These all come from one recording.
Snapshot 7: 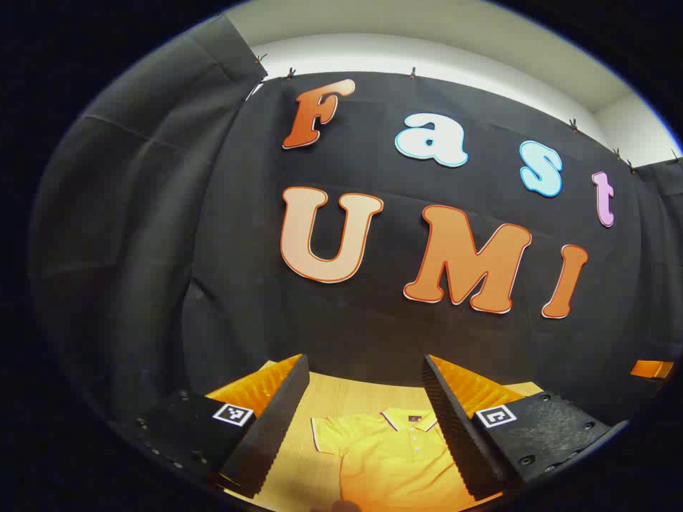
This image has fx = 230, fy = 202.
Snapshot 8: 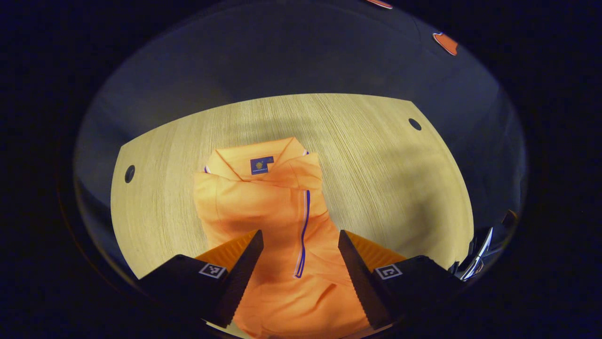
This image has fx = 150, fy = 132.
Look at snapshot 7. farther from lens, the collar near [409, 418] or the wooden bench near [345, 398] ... The wooden bench
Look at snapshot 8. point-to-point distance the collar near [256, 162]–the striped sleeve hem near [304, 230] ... 14.8 cm
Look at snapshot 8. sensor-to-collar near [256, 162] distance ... 24.7 cm
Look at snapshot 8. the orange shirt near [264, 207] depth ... 20.8 cm
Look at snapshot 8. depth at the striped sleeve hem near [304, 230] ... 20.6 cm
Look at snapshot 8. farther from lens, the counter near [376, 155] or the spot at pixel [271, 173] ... The counter near [376, 155]
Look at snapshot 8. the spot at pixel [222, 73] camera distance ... 21.5 cm
